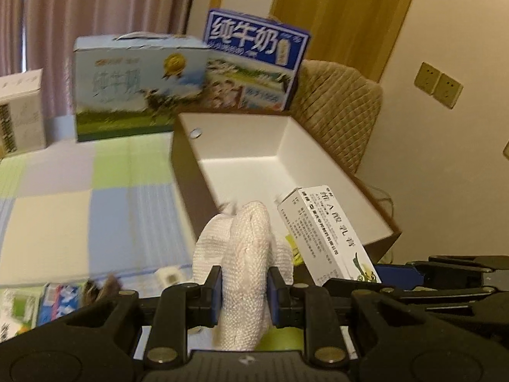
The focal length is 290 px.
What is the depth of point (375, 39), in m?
0.78
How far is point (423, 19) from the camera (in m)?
0.68
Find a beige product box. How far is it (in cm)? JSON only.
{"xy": [332, 251], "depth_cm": 18.7}
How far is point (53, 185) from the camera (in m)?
0.41
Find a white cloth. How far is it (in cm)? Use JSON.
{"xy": [240, 242], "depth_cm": 13.9}
